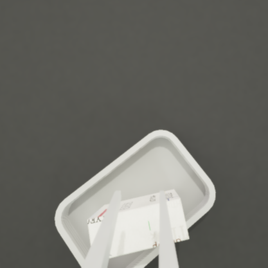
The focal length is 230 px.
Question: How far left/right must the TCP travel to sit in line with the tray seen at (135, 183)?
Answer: 1.4 cm left

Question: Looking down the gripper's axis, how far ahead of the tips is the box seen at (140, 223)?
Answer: 2.8 cm

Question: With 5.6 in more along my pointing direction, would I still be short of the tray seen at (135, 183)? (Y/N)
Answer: N

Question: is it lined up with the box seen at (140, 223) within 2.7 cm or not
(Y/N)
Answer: N

